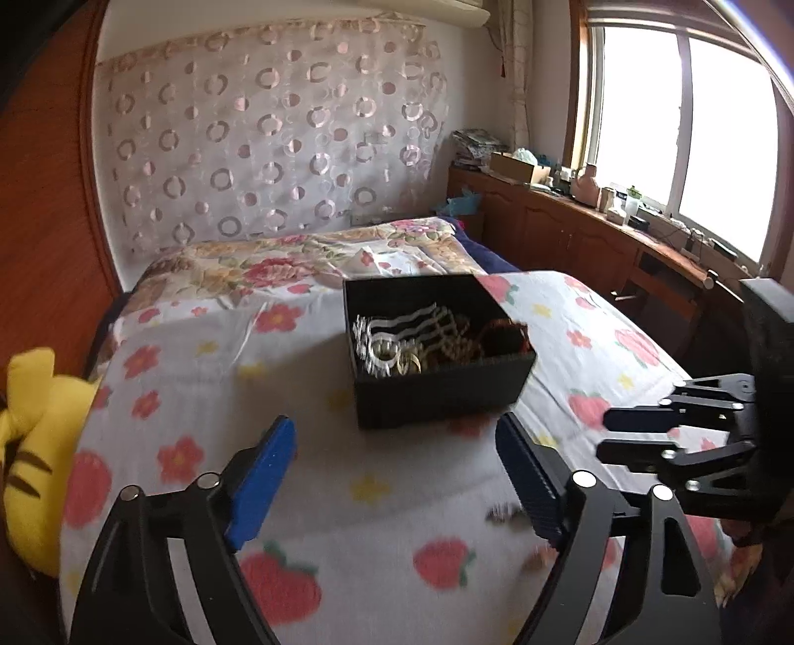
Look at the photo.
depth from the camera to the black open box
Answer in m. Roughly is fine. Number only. 0.19
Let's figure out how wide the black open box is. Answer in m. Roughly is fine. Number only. 0.13
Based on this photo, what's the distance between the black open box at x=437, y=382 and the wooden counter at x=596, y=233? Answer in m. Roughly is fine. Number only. 1.39
